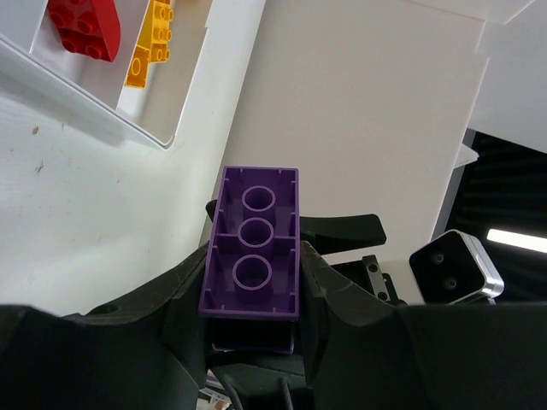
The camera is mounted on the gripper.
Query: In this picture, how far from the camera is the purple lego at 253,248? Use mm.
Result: The purple lego at 253,248 sits about 119 mm away.
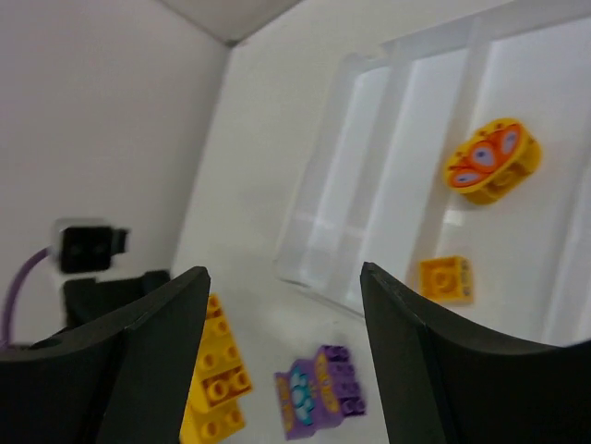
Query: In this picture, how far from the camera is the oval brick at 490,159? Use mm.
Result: The oval brick at 490,159 sits about 255 mm away.
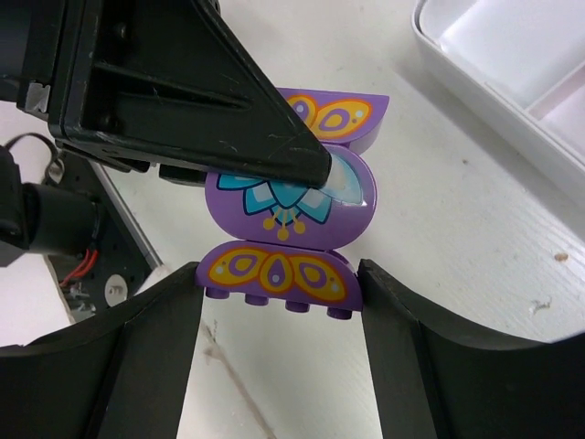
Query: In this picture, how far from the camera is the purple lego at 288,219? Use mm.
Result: The purple lego at 288,219 sits about 128 mm away.
